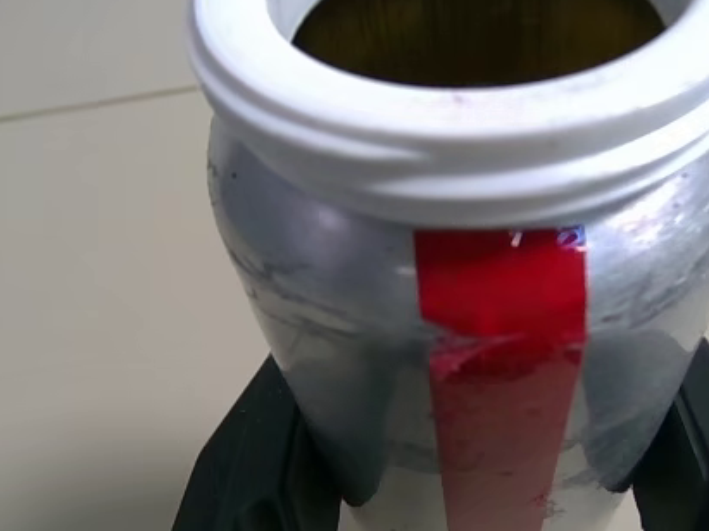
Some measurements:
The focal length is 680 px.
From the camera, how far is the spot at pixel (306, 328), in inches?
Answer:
2.5 inches.
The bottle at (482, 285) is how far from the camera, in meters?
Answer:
0.053 meters.
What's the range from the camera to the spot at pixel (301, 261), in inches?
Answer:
2.3 inches.
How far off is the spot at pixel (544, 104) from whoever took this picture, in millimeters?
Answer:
45 millimeters.
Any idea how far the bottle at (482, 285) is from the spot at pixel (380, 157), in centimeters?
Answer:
1.4 centimeters.
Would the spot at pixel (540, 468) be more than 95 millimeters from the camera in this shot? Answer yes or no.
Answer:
No.
